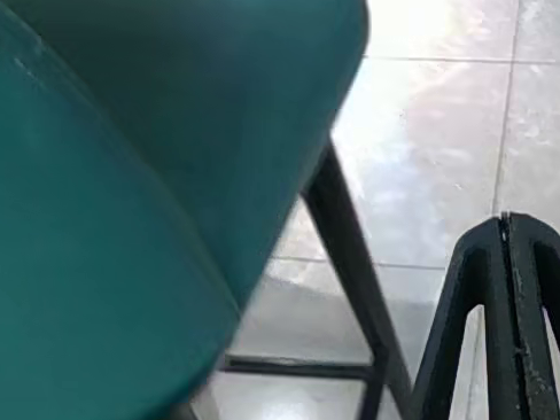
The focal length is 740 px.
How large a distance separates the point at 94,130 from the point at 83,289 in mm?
59

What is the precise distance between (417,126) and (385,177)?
151mm

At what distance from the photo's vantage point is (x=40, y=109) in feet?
0.763

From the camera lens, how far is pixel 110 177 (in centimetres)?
26.3

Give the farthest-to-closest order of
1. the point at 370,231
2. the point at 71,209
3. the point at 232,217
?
1. the point at 370,231
2. the point at 232,217
3. the point at 71,209

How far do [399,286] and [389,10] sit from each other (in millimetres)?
862

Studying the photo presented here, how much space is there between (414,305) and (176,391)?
0.747 meters

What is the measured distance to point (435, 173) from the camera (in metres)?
1.267

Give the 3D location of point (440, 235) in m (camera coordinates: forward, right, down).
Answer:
(1.154, 0.254, 0.040)

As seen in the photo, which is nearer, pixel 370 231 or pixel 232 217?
pixel 232 217

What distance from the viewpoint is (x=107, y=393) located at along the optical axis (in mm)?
320

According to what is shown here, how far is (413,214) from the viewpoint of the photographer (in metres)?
1.201

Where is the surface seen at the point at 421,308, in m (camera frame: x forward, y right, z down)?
(1.048, 0.204, 0.141)

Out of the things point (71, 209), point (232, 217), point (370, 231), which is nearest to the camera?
point (71, 209)

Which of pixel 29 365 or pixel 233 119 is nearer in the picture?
pixel 29 365

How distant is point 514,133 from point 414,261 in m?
0.364

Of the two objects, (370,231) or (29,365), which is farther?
(370,231)

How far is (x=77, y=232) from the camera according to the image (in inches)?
10.27

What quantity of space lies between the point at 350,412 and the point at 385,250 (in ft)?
0.975

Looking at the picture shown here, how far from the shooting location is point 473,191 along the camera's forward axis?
121.2 cm

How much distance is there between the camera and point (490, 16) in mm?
1636

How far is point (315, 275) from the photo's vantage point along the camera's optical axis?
3.740 ft

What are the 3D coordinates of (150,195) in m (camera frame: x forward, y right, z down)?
(0.282, -0.044, -0.005)
